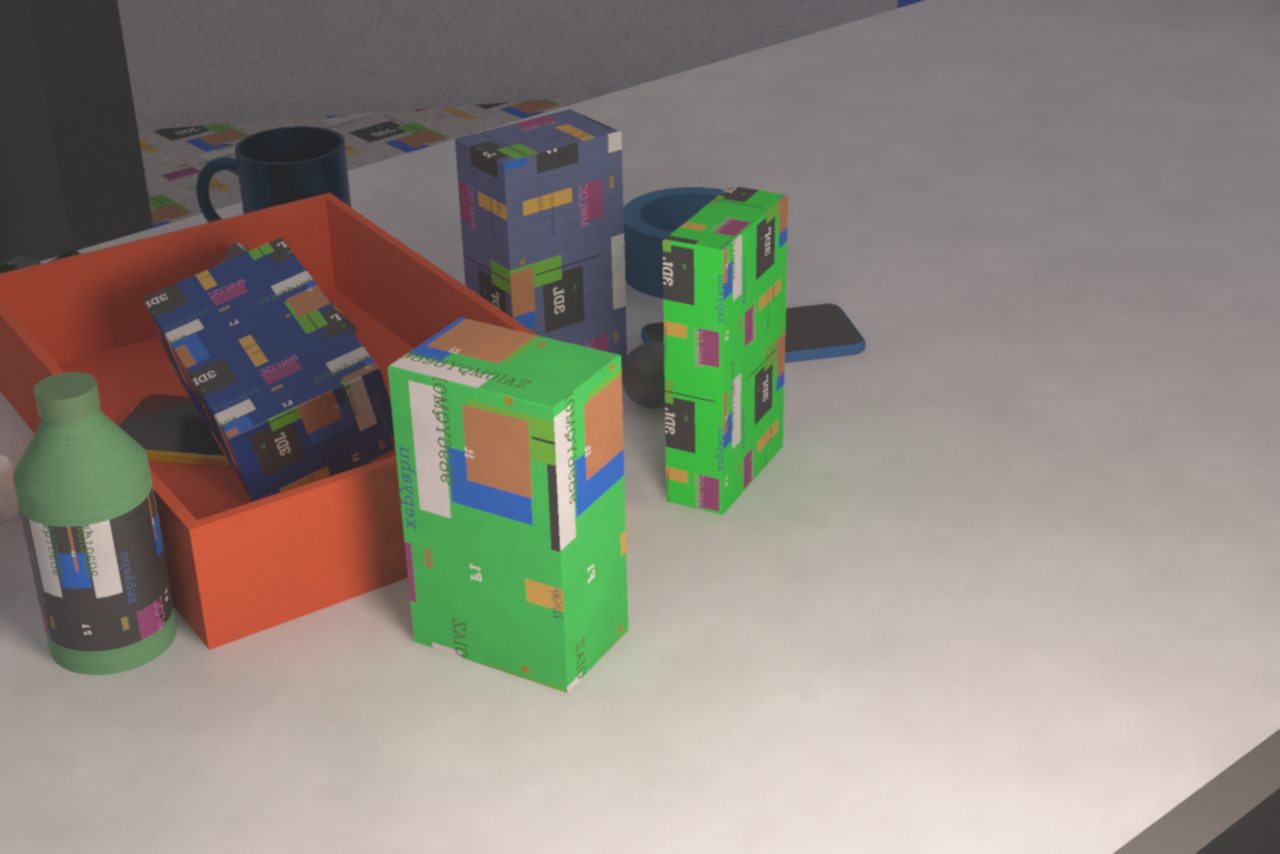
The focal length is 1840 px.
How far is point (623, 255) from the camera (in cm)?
122.2
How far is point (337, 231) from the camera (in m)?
1.332
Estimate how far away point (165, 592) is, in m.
0.968
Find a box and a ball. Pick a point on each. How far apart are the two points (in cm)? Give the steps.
Box: pixel (547, 226), depth ≈ 117.4 cm
Ball: pixel (645, 375), depth ≈ 117.4 cm
Difference in the image plane ≈ 11.4 cm
Depth difference = 117.4 − 117.4 = 0.0 cm
Straight-line distance = √(difference in the image plane² + depth difference²) = √(11.4² + 0.0²) = 11.4 cm
